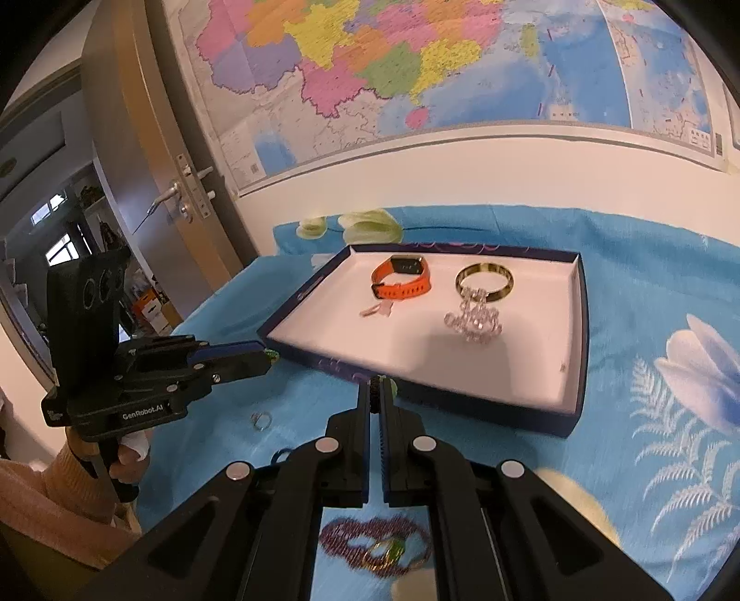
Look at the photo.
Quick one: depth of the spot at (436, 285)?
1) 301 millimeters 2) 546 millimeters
1) 301 millimeters
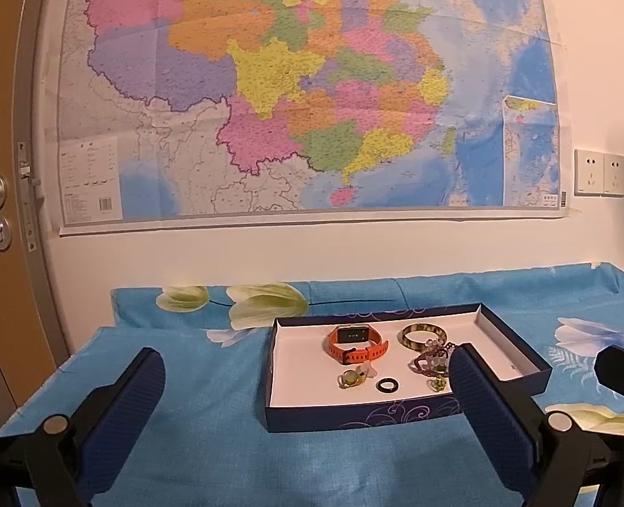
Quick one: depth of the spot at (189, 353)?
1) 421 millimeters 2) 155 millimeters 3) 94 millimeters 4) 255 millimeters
1) 421 millimeters
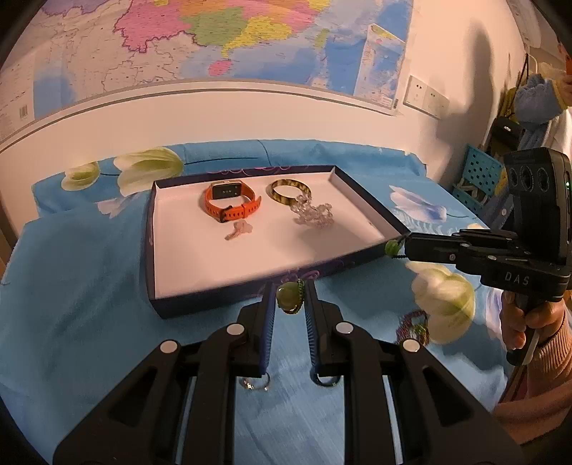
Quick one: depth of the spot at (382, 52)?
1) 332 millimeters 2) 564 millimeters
1) 332 millimeters
